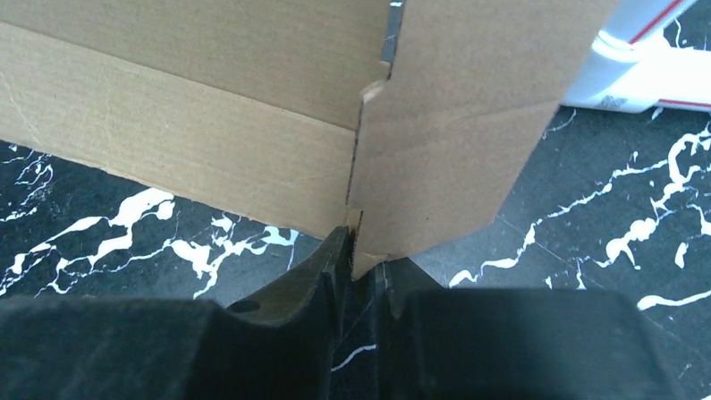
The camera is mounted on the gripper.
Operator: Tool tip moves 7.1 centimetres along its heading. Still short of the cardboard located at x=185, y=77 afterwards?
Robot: Nope.
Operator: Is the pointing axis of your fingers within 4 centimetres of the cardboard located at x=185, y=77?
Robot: Nope.
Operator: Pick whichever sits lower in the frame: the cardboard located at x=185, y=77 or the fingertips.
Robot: The fingertips.
